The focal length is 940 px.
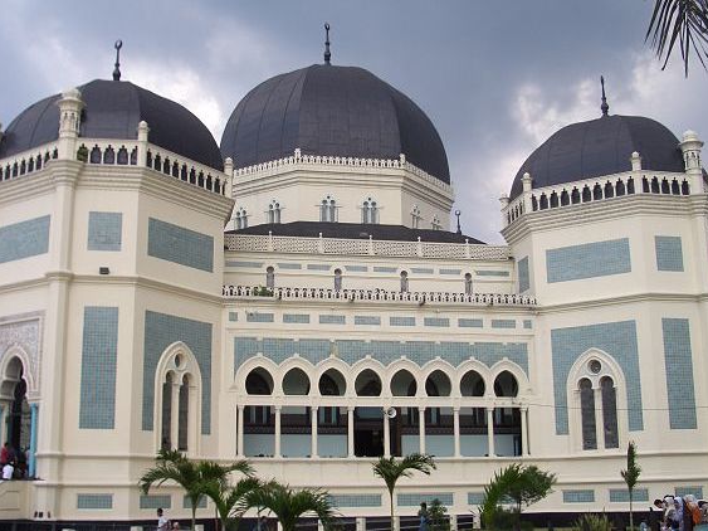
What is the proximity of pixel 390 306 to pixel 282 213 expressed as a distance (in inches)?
321

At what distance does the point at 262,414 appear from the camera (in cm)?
3060

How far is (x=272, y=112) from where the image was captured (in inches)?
1513

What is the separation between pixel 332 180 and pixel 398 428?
1089cm

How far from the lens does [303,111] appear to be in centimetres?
3769

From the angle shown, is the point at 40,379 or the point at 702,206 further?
the point at 702,206

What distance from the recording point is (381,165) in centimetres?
3740

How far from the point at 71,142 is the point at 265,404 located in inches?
386

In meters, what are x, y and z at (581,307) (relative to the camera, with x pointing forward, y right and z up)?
(30.66, 7.40, -1.37)

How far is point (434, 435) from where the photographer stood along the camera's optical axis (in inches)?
1232

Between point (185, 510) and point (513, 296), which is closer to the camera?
point (185, 510)

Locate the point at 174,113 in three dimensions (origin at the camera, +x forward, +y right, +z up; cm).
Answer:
(2984, -573, 483)

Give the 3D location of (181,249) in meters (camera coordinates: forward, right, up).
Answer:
(28.67, -5.27, 0.48)

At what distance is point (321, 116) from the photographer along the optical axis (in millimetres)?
37797

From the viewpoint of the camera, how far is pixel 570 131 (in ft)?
109

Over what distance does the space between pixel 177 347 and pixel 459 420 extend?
9943mm

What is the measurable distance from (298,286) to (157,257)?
19.5ft

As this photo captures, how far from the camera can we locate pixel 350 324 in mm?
30361

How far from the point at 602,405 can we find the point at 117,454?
15.0 m

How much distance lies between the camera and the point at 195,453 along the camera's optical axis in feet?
91.3
